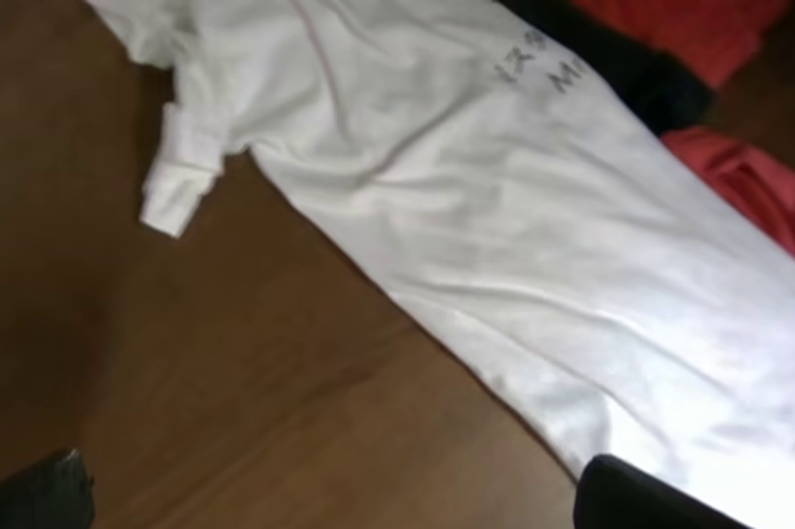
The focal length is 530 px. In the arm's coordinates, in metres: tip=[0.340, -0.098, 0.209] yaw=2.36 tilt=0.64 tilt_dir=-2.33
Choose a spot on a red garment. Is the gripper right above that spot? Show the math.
Red garment: pixel (753, 183)
Where the gripper would land: (340, 427)
Offset right in the image ≈ 0.247 m
Offset up in the image ≈ 0.143 m
Image right, in the arm's axes = (cos(yaw), sin(yaw)) = (cos(2.36), sin(2.36)) = (-0.710, 0.704)
Image up, in the arm's axes = (-sin(yaw), cos(yaw)) = (-0.704, -0.710)
Move = offset right * image right + offset up * image up = 0.247 * (-0.710, 0.704) + 0.143 * (-0.704, -0.710) = (-0.276, 0.072) m
New position = tip + move = (0.340, -0.098) + (-0.276, 0.072) = (0.064, -0.026) m
Distance to move = sqrt((-0.276)^2 + 0.072^2) = 0.285 m
Lined up (within 0.02 m)? 0.285 >= 0.02, so no
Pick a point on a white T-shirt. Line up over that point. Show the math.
White T-shirt: pixel (439, 134)
Where the gripper would land: (340, 427)
Offset right in the image ≈ 0.059 m
Offset up in the image ≈ 0.170 m
Image right, in the arm's axes = (cos(yaw), sin(yaw)) = (cos(2.36), sin(2.36)) = (-0.710, 0.704)
Image up, in the arm's axes = (-sin(yaw), cos(yaw)) = (-0.704, -0.710)
Move = offset right * image right + offset up * image up = 0.059 * (-0.710, 0.704) + 0.170 * (-0.704, -0.710) = (-0.162, -0.079) m
New position = tip + move = (0.340, -0.098) + (-0.162, -0.079) = (0.178, -0.177) m
Distance to move = sqrt((-0.162)^2 + (-0.079)^2) = 0.180 m
Lined up to begin with (within 0.02 m)? 0.180 >= 0.02, so no
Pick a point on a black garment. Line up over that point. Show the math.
Black garment: pixel (661, 91)
Where the gripper would land: (340, 427)
Offset right in the image ≈ 0.198 m
Offset up in the image ≈ 0.202 m
Image right, in the arm's axes = (cos(yaw), sin(yaw)) = (cos(2.36), sin(2.36)) = (-0.710, 0.704)
Image up, in the arm's axes = (-sin(yaw), cos(yaw)) = (-0.704, -0.710)
Move = offset right * image right + offset up * image up = 0.198 * (-0.710, 0.704) + 0.202 * (-0.704, -0.710) = (-0.283, -0.004) m
New position = tip + move = (0.340, -0.098) + (-0.283, -0.004) = (0.057, -0.102) m
Distance to move = sqrt((-0.283)^2 + (-0.004)^2) = 0.283 m
Lined up to begin with (within 0.02 m)? 0.283 >= 0.02, so no
